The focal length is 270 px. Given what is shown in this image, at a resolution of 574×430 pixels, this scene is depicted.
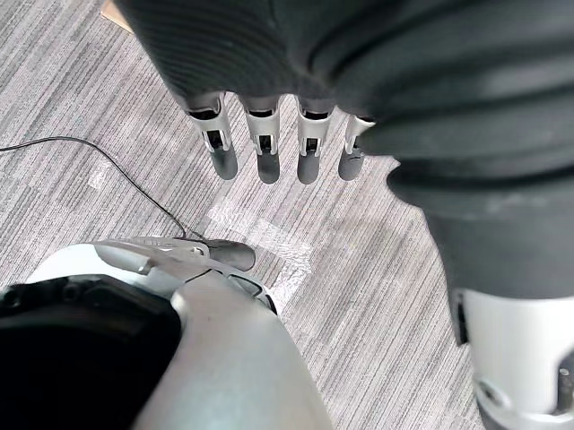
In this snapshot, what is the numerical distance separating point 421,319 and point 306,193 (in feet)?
1.398

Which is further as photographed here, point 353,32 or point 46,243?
point 46,243

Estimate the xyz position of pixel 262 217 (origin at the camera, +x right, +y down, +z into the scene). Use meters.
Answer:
(-0.074, -0.014, 0.623)

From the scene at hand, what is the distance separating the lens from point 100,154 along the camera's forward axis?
0.581m

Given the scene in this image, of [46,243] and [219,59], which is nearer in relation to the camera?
[219,59]

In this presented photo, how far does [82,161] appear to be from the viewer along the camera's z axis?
0.577 m

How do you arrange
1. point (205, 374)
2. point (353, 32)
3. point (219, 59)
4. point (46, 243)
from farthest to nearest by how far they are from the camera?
point (46, 243) > point (205, 374) > point (219, 59) > point (353, 32)

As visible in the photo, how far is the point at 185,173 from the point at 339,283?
17.19 inches

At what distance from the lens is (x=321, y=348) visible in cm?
64.2

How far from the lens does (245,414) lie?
10.1 centimetres

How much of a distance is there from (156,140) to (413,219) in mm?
626

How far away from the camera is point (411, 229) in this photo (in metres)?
0.668

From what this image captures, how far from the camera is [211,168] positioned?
61.0 centimetres

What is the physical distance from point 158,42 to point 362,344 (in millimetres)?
707

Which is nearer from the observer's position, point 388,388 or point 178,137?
point 178,137

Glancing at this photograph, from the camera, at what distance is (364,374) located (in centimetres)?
65.7

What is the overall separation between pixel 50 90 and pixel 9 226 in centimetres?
29.9

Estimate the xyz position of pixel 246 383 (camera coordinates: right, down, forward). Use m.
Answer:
(-0.020, 0.066, 0.111)

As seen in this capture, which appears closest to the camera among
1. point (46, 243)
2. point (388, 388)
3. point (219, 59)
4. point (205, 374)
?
point (219, 59)

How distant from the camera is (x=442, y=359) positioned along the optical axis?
2.248 feet

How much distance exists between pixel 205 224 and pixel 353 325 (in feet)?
1.389

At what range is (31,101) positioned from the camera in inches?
22.16

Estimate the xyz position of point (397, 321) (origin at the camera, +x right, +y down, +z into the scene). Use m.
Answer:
(0.255, 0.241, 0.667)
